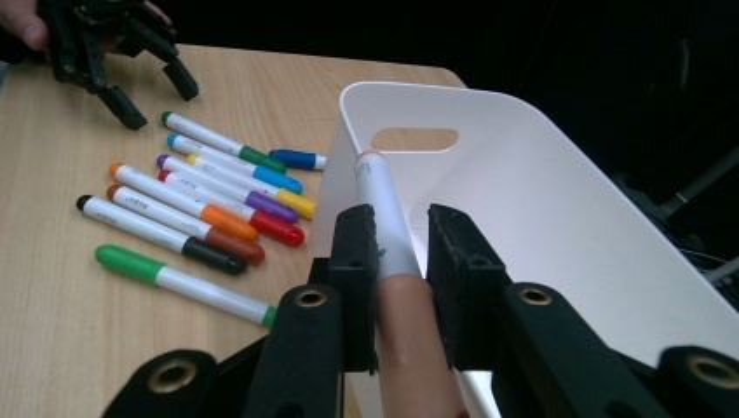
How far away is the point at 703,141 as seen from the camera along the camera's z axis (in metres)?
1.741

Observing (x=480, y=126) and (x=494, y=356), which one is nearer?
(x=494, y=356)

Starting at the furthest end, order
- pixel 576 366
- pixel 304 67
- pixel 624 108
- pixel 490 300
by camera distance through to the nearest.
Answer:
pixel 624 108 → pixel 304 67 → pixel 490 300 → pixel 576 366

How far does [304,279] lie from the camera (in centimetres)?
31.0

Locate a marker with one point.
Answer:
(382, 204)

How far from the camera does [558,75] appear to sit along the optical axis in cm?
141.6

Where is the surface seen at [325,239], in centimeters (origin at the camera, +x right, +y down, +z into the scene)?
(-3.2, 2.2, 28.1)

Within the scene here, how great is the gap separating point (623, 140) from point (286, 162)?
1.748 metres

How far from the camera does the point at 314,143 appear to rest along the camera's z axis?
429 millimetres

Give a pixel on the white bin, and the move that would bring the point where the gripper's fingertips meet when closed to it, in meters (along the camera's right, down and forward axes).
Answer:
[541, 192], offset (0.132, -0.020, 0.197)

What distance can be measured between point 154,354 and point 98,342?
3.4cm

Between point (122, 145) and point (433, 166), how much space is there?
0.285 metres

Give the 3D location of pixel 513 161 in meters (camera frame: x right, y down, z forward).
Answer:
(0.125, -0.042, 0.327)

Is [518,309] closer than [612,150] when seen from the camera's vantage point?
Yes

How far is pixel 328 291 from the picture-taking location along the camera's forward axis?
0.069 metres

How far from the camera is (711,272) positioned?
1.608 m

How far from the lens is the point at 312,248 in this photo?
319 millimetres

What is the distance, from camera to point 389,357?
7.9 cm

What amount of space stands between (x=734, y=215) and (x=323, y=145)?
2.054 m
